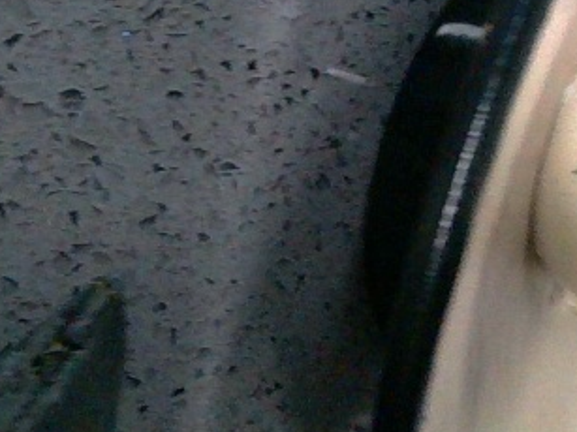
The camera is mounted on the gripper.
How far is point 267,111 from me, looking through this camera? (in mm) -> 117
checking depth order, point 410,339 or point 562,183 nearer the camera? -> point 410,339
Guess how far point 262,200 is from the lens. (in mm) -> 122
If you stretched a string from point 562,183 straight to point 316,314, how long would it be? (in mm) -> 51
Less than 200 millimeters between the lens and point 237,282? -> Yep.
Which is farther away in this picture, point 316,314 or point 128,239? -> point 316,314
